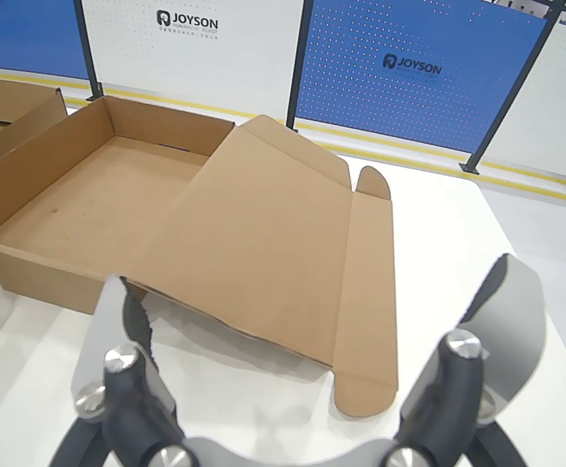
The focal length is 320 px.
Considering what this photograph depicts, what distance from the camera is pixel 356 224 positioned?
0.443m

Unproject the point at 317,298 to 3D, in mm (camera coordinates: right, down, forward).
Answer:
(37, 68, 326)

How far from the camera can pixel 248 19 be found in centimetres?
209.0

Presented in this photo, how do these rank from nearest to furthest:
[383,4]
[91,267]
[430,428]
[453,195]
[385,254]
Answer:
1. [430,428]
2. [91,267]
3. [385,254]
4. [453,195]
5. [383,4]

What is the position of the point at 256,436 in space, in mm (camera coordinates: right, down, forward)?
(-21, 163, 241)

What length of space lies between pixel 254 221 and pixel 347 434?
0.752ft

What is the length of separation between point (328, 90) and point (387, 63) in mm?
419

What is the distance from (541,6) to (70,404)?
2892mm

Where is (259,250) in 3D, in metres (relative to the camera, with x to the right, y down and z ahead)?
(-0.024, 0.018, 0.334)

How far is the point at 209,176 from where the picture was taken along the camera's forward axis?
0.383m

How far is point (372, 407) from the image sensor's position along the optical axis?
25.4cm

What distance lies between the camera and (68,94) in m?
2.435

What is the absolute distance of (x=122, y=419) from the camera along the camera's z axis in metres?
0.067

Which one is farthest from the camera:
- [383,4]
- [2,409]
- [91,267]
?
[383,4]

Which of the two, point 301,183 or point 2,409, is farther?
point 301,183

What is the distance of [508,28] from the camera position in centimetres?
189.6

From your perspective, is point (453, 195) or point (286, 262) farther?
point (453, 195)

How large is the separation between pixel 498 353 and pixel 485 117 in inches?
107.95

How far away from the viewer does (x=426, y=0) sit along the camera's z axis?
1.886 m

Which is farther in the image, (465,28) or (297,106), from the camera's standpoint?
(297,106)

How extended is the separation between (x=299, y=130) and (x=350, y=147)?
1.375 ft

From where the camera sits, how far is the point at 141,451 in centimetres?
6.2

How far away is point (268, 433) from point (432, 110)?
2.544m
